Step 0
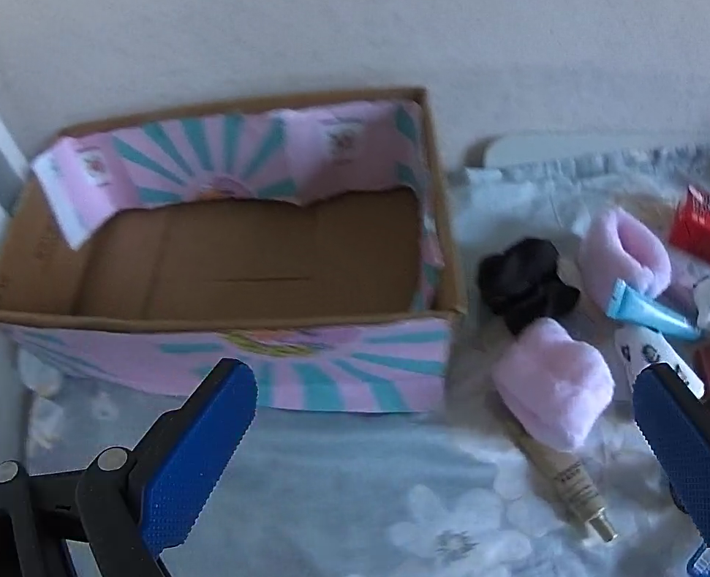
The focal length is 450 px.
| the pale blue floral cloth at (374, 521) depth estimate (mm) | 258 |
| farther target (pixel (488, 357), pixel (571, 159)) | pixel (571, 159) |
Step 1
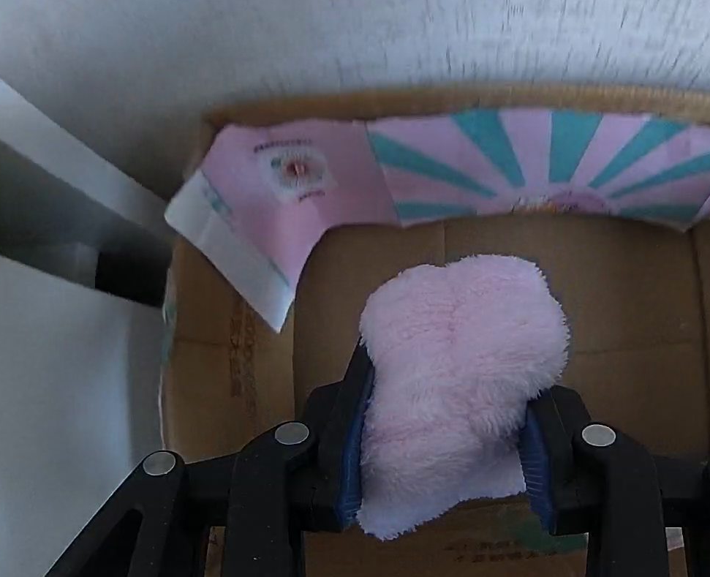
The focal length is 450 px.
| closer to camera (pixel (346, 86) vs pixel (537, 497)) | pixel (537, 497) |
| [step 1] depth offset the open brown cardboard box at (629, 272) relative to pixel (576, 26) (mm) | 79 |
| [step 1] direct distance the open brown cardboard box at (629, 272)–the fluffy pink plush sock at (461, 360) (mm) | 174 |
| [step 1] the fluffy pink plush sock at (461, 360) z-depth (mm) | 93 |
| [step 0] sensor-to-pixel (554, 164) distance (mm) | 347 |
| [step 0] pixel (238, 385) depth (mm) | 105 |
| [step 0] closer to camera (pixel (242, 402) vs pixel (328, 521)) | pixel (242, 402) |
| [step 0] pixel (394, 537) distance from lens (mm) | 249 |
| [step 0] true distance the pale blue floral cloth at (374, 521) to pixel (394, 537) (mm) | 17 |
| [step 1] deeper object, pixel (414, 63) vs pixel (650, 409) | pixel (650, 409) |
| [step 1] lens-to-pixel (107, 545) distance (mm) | 56 |
